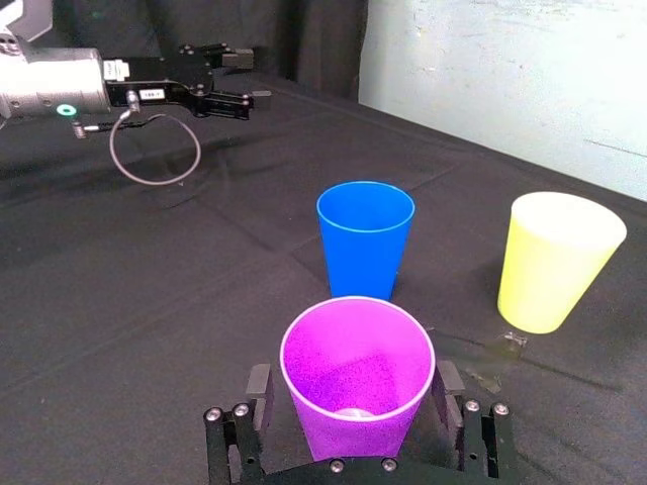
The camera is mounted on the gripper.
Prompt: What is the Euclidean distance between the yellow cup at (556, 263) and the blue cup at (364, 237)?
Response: Looks like 11.4 cm.

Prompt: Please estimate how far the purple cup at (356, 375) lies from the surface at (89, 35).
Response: Approximately 76.6 cm.

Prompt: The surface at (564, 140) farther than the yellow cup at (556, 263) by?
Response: Just about 46.1 cm.

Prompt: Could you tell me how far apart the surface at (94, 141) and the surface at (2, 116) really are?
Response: Best guess: 23.2 cm.

